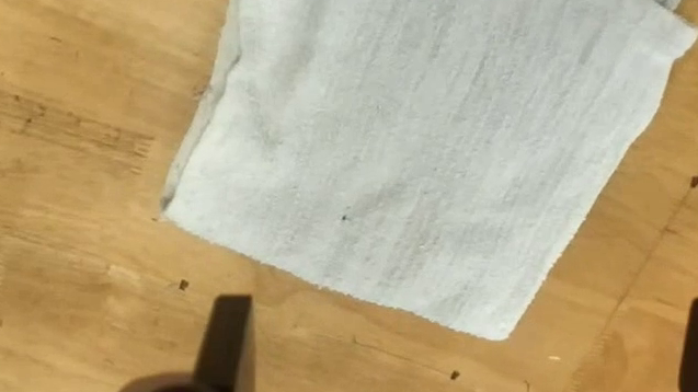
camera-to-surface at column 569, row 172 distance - 16in.
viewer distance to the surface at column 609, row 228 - 17in.
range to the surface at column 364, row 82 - 15in.
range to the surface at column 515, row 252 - 17in.
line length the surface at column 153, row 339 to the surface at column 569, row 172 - 9in.
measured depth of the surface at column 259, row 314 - 17in.
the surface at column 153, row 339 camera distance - 17in.
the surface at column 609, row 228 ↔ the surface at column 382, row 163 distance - 5in.
